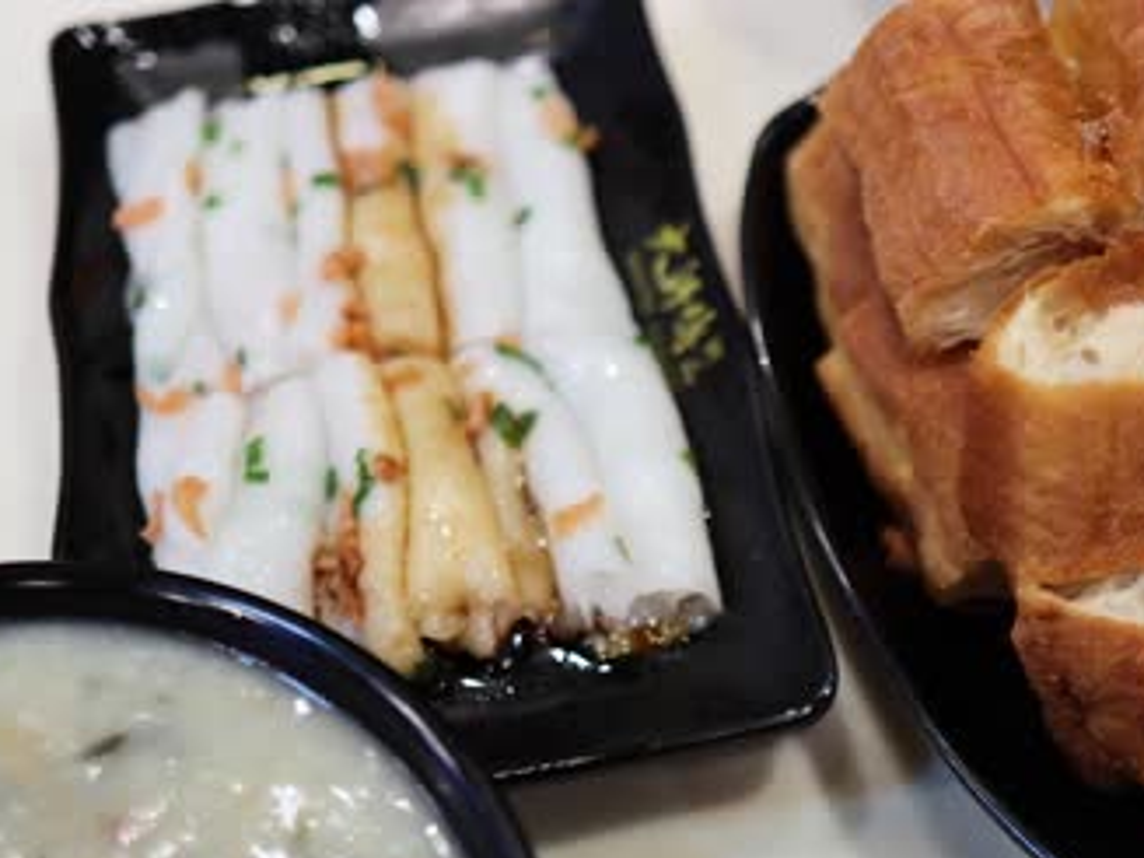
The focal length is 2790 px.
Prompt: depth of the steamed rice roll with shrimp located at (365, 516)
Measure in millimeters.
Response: Approximately 484 millimeters

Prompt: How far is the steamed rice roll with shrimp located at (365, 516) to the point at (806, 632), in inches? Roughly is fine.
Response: Approximately 3 inches

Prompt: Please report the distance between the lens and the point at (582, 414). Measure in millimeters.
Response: Approximately 502 millimeters

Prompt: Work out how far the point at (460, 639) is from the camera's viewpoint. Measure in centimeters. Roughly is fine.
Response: Approximately 47 centimeters

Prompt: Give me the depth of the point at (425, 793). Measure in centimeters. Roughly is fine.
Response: Approximately 37 centimeters

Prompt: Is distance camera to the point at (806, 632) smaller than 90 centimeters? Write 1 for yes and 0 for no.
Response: 1

